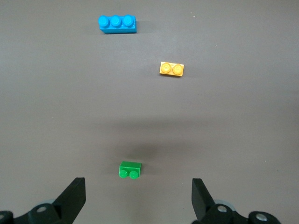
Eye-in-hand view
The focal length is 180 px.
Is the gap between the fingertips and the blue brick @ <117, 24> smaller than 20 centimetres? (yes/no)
No

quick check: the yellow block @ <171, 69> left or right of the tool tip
Right

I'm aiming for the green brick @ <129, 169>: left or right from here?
Left

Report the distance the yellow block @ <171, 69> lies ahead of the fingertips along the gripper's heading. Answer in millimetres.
333 millimetres

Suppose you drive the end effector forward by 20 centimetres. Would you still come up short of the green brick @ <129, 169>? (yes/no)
Yes

